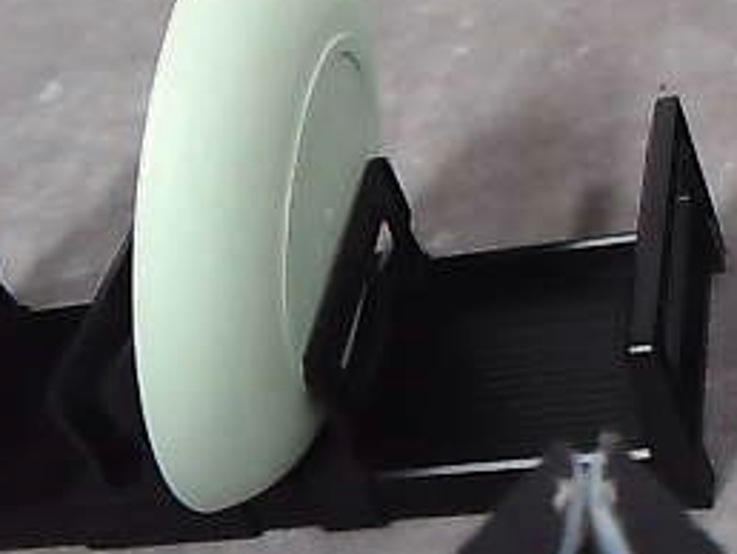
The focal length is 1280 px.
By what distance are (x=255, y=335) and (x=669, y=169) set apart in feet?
0.48

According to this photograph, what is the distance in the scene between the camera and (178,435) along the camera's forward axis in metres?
0.38

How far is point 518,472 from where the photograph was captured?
0.43 m

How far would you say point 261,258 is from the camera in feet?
1.21

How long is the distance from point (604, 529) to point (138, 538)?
0.41 meters

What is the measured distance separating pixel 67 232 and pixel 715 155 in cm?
32.8

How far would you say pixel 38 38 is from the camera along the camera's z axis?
833 millimetres

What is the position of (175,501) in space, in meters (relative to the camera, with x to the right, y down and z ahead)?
(-0.066, 0.079, 0.476)

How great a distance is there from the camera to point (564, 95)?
0.59 m

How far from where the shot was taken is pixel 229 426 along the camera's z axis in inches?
15.33

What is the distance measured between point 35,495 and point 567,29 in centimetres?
32.1

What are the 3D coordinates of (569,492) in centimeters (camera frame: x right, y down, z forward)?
(1.8, 1.9, 11.5)

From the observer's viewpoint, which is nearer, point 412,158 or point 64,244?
point 412,158

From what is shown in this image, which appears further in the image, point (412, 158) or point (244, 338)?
point (412, 158)

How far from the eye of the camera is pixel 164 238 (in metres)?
0.35

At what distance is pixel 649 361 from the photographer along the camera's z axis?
1.194 feet

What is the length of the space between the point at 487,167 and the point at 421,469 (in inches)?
7.23

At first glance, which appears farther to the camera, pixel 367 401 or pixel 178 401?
pixel 367 401

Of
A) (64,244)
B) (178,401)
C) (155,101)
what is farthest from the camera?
(64,244)

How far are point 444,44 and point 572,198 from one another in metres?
0.16

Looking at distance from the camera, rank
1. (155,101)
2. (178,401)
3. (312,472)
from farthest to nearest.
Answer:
(312,472) → (178,401) → (155,101)

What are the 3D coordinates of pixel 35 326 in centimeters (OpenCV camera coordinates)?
(-14.2, 2.1, 59.5)

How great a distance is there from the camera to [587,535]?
110 millimetres
